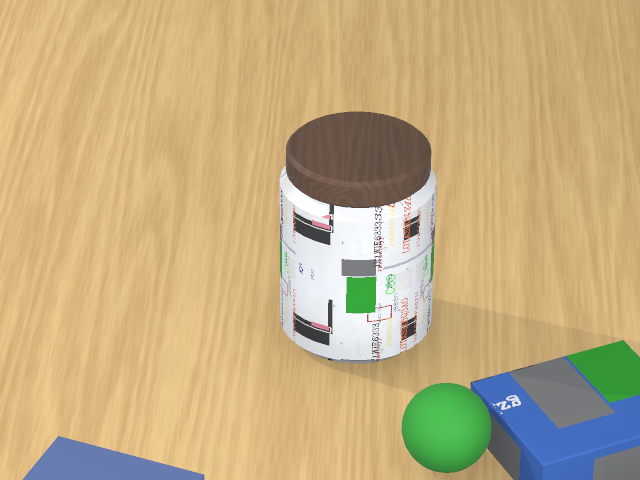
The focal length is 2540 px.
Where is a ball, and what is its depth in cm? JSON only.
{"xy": [446, 427], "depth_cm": 118.7}
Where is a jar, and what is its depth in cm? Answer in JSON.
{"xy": [357, 237], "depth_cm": 123.9}
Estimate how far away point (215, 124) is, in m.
1.49
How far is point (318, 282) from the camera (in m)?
1.26
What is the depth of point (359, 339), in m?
1.27
